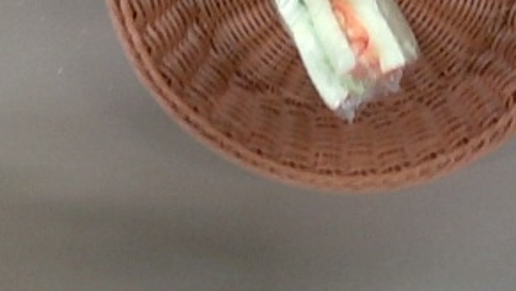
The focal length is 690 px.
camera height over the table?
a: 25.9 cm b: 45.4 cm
b
